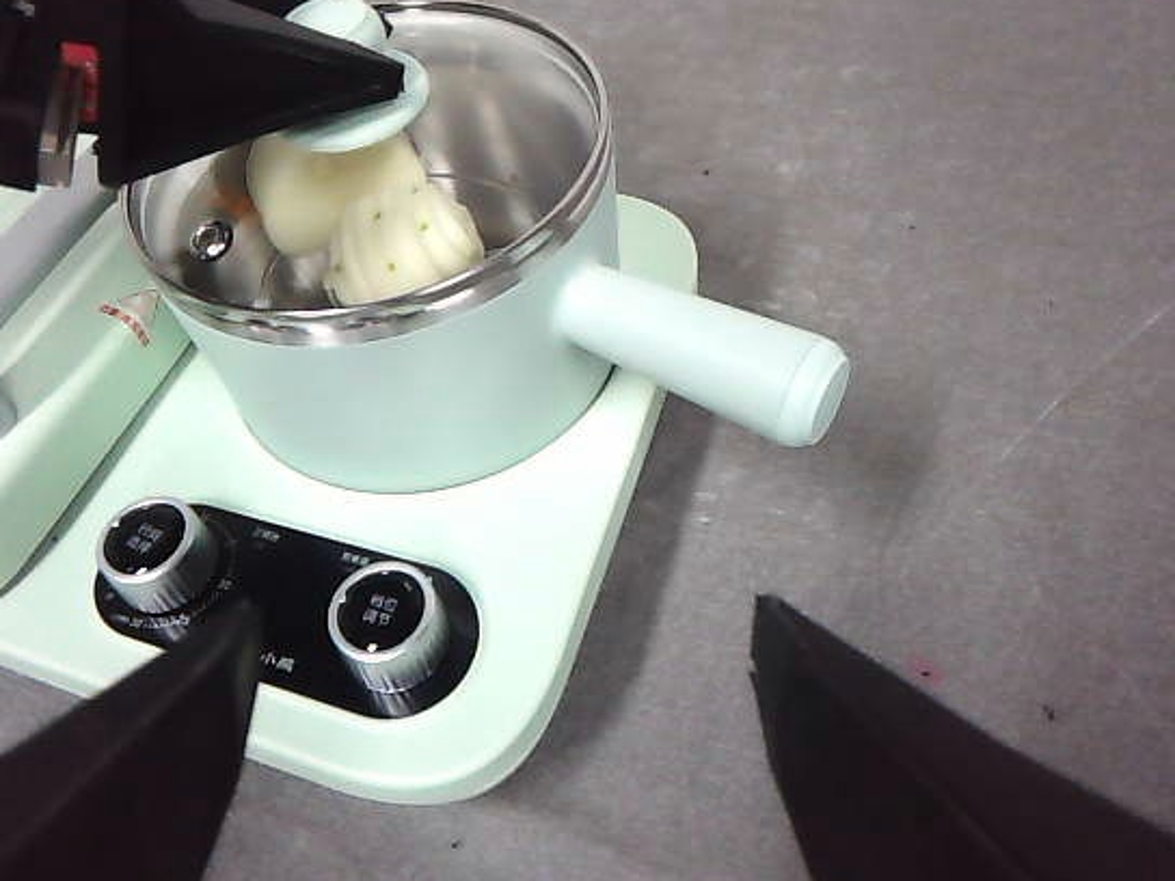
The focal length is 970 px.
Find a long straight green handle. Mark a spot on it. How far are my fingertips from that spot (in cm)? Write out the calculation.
Where the fingertips would meet: at (508, 632), depth ≈ 12.3 cm
Long straight green handle: at (700, 350), depth ≈ 27.8 cm
Forward = object depth - fingertip depth = 27.8 - 12.3 = 15.5 cm
Right of the fingertips ≈ 5.6 cm
Down from the fingertips ≈ -4.3 cm
Distance = √(forward² + right² + down²) = √(15.5² + 5.6² + (-4.3)²) = 17.0 cm
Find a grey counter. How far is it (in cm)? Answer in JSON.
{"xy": [1005, 143], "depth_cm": 48.4}
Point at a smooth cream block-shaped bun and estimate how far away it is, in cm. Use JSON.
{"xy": [314, 184], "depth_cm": 34.7}
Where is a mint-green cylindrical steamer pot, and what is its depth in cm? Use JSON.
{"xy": [420, 350], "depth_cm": 28.3}
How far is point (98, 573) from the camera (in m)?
0.329
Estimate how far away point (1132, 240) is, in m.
0.432
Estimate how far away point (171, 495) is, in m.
0.350
